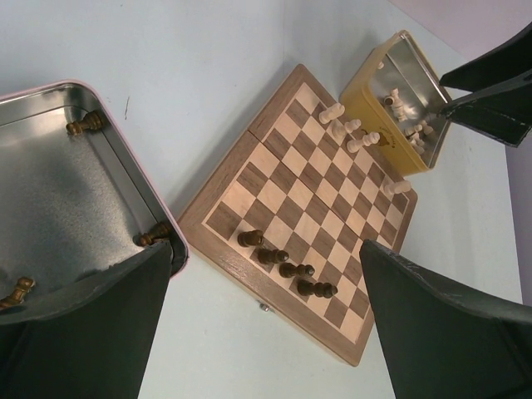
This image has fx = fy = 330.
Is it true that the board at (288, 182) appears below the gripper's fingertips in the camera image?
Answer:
No
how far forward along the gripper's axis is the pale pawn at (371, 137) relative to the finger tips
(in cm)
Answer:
Roughly 24.9 cm
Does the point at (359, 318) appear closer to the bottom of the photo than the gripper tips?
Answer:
Yes
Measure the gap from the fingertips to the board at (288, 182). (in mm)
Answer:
Roughly 243 mm
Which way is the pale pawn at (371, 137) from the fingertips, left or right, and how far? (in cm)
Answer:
Right: 13.6 cm
